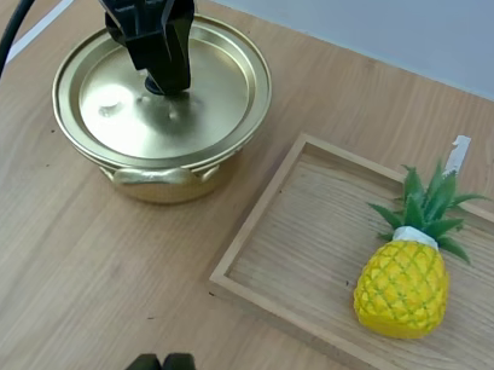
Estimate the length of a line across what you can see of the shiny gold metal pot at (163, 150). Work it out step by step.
Physical span ≈ 15.8 cm
Edges: (62, 128), (270, 96)
Apparent span = √((270 - 62)² + (128 - 96)²) = 210 px
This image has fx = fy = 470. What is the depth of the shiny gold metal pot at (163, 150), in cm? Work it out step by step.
Distance from the camera = focal length × physical span / apparent span = 470 × 15.8 / 210 = 35.4 cm
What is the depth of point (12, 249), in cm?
38.2
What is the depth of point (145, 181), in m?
0.30
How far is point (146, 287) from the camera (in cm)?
36.6
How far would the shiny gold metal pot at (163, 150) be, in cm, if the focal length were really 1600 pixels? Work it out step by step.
Distance from the camera = focal length × physical span / apparent span = 1600 × 15.8 / 210 = 120.4 cm
